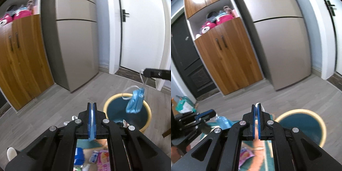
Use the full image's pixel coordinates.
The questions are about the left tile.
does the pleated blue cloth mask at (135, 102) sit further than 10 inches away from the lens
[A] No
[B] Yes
A
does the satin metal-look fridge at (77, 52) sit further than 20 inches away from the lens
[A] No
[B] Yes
B
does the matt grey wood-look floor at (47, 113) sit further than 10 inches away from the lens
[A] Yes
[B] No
A
